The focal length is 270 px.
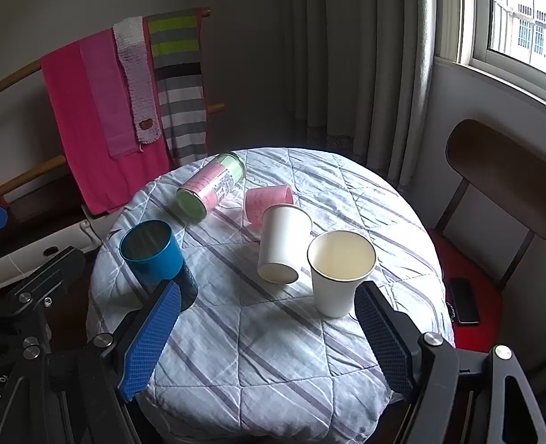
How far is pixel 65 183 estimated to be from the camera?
119.1 centimetres

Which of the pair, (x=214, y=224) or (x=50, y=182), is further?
(x=50, y=182)

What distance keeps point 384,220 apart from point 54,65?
1263mm

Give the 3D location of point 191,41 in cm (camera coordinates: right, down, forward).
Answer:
(-33.6, -75.3, 93.1)

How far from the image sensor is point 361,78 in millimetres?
870

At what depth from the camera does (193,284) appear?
329 millimetres

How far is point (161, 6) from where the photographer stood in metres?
0.966

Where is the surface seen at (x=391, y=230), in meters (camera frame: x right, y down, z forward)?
(0.190, 0.015, 0.412)

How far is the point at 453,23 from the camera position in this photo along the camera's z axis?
1.757 ft

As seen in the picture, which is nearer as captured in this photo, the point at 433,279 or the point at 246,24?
the point at 433,279

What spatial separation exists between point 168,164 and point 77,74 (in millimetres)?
606

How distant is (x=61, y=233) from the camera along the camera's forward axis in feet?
3.593

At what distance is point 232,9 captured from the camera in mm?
1117

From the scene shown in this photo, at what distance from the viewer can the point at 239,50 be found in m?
1.272

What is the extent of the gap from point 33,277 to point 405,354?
6.01 inches

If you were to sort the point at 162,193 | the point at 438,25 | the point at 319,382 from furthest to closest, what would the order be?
the point at 438,25
the point at 162,193
the point at 319,382

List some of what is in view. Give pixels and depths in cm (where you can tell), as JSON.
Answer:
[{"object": "green-and-pink can", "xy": [209, 191], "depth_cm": 43.5}, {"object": "phone", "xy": [464, 301], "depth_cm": 57.9}, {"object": "striped quilted cloth", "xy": [271, 354], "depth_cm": 27.9}, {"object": "white paper cup", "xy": [340, 272]}, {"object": "pink cup", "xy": [267, 203]}, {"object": "wooden chair", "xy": [507, 185]}]

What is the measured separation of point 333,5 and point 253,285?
42.71 inches
